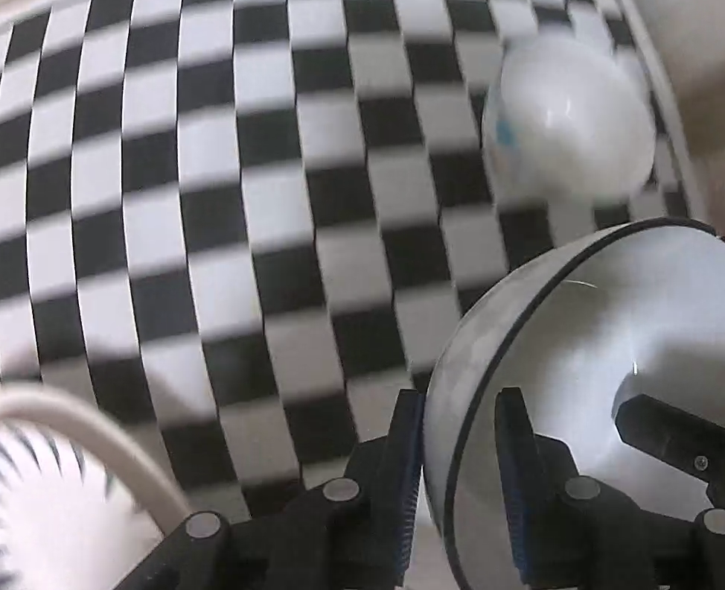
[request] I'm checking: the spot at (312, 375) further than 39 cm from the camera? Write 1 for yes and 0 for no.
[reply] 0
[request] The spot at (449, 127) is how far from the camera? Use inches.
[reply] I'd estimate 11 in.
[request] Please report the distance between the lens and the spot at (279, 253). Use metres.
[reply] Depth: 0.26 m.
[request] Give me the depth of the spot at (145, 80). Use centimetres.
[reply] I'd say 26 cm.
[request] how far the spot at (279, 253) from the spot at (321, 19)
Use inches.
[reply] Around 7 in.
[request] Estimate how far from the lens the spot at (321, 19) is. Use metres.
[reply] It's roughly 0.28 m from the lens.
